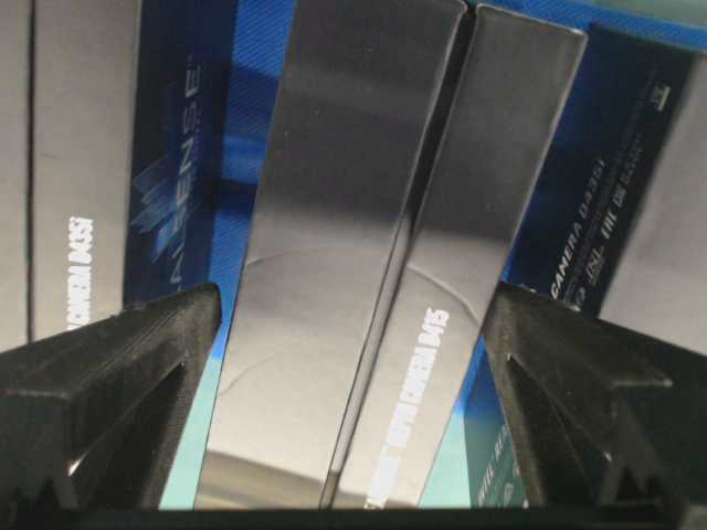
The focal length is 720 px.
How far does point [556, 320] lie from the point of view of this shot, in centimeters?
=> About 11.9 centimeters.
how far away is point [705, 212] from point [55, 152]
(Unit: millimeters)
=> Straight line: 133 millimeters.
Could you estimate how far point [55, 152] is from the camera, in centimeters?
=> It's 15.1 centimeters away.
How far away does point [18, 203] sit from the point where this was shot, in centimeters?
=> Roughly 15.5 centimeters from the viewpoint.
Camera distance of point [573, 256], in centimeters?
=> Approximately 17.4 centimeters.
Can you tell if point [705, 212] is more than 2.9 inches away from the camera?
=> yes
